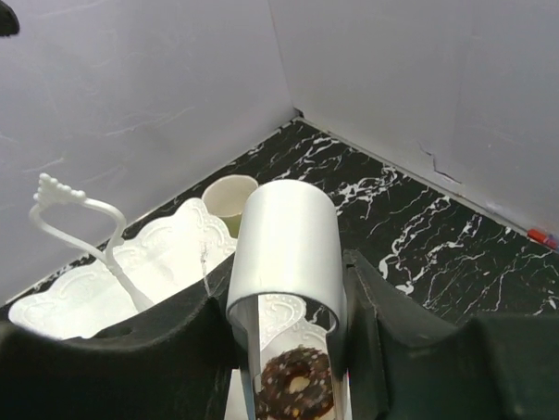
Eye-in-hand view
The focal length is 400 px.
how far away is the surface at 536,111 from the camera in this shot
About 46.8cm from the camera.
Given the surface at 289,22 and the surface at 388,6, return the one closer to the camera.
Looks like the surface at 388,6.
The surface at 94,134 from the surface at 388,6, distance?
About 50.2cm apart.
